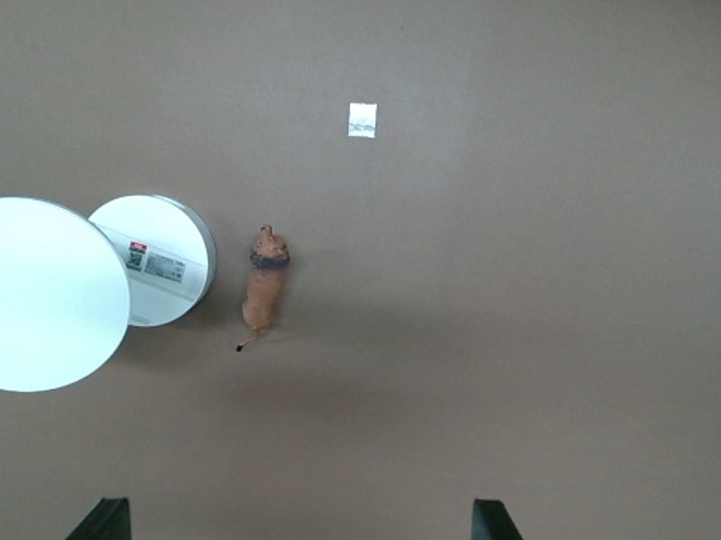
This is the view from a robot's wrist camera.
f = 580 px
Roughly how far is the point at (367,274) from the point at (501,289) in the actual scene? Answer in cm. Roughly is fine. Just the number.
13
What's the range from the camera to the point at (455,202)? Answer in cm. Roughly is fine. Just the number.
55
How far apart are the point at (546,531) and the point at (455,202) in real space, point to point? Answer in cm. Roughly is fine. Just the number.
36
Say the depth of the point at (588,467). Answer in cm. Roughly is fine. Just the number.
59
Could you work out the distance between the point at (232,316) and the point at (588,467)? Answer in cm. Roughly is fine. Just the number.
39
